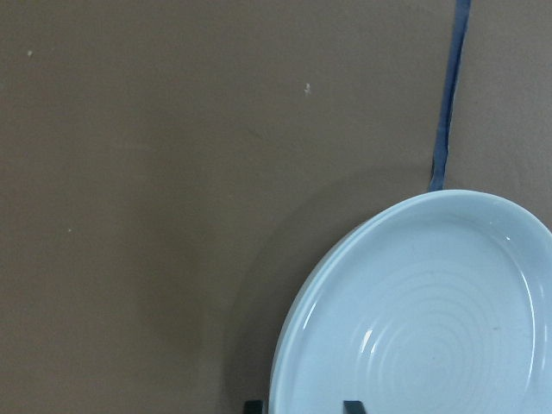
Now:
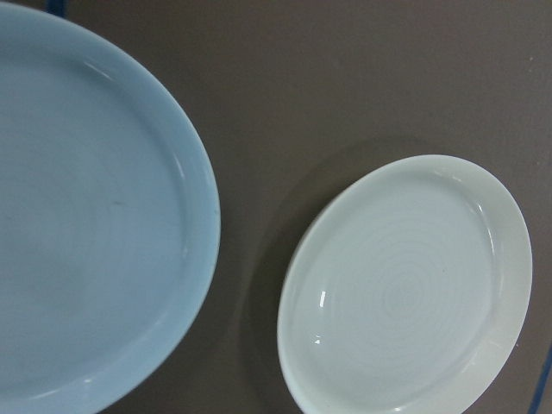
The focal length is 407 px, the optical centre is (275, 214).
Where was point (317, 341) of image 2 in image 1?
out of view
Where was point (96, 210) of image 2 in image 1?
[484, 334]
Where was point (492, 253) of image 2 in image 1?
out of view
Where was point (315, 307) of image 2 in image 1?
out of view
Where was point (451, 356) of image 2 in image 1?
out of view
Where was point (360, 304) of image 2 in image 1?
out of view
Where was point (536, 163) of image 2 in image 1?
out of view
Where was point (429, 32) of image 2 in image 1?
out of view
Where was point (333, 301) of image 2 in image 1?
out of view
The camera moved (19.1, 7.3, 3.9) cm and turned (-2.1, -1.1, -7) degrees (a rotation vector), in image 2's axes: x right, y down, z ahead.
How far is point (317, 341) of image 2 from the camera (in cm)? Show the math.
Same point in image 1: out of view, so can't triangulate
Depth ≈ 23.7 cm
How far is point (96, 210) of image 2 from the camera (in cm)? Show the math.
Same point in image 1: (484, 334)
Lens distortion: small
With the camera's turn undone = (484, 334) rotated by (2.1, 1.1, 7) degrees = (476, 344)
Shift in x = 476 − 96 = 380 px
Pixels from centre = 476 − 275 = 201 px
Depth = (focal length × move right − pixels from centre × move ahead) / shift = (407 × 19.1 − 201 × 3.9) / 380 = (7773.7 − 783.9) / 380 = 6989.8 / 380 = 18.4 cm
